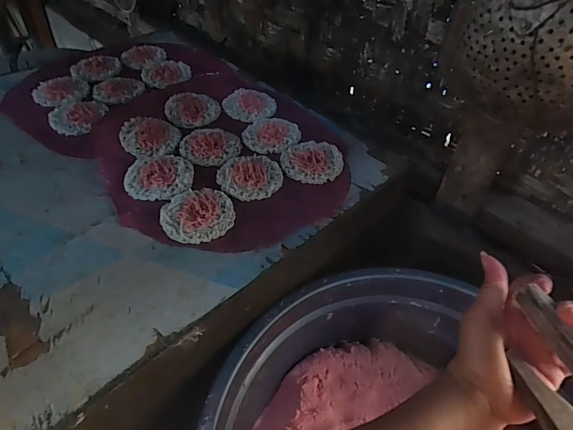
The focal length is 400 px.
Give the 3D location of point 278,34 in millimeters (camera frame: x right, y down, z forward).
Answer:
(-16, -383, 838)

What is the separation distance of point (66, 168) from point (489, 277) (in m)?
0.47

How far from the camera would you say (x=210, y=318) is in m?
0.37

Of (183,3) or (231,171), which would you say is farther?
(183,3)

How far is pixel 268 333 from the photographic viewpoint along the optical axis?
432mm

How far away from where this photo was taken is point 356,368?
513 millimetres

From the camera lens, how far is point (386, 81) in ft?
2.39

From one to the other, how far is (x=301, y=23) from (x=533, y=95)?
0.52 m

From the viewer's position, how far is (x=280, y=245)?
42.3cm

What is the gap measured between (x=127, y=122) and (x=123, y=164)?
7.4cm

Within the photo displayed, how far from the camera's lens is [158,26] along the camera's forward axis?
42.32 inches

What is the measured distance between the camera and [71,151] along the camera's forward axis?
528mm

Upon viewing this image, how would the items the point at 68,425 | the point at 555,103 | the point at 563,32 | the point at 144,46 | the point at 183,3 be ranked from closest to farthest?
the point at 68,425
the point at 563,32
the point at 555,103
the point at 144,46
the point at 183,3

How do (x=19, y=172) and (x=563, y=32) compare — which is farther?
(x=19, y=172)

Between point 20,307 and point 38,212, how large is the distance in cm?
12.4

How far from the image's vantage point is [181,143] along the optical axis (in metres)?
0.53

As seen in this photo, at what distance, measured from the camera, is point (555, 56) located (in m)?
0.35

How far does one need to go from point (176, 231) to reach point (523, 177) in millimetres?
548

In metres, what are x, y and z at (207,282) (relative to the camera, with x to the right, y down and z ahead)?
(-0.078, 0.067, 0.391)

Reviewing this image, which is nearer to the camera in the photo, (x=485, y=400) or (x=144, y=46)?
(x=485, y=400)

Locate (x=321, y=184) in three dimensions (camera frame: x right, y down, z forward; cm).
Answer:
(4.3, -3.8, 49.4)

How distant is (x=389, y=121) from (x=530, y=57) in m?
0.39

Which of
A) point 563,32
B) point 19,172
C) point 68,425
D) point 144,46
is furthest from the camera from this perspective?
point 144,46
